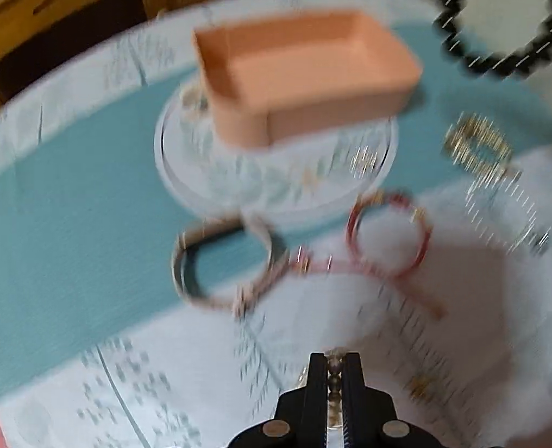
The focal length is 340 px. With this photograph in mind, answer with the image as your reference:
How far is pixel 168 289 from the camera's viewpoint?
215 mm

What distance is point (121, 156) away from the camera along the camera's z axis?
0.266m

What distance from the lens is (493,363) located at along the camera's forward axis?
0.609 ft

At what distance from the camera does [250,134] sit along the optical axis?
0.800ft

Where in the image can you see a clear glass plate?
[198,182]

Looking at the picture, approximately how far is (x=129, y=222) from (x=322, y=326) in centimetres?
16.1

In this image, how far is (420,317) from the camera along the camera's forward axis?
20.3 centimetres

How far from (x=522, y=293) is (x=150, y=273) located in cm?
28.2

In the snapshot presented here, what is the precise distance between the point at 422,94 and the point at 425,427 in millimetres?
298

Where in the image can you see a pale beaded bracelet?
(225, 264)

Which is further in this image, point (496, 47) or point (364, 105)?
point (496, 47)

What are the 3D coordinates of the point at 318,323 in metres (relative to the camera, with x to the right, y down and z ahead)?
(0.026, 0.063, 0.204)

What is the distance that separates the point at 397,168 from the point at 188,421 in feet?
0.787

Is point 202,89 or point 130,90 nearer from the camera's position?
point 202,89

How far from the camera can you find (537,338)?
191 mm

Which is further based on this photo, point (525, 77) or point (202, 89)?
point (525, 77)

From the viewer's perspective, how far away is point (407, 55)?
0.842 feet

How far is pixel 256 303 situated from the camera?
21.0cm

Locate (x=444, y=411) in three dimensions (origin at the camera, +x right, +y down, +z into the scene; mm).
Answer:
(109, 121, 174)
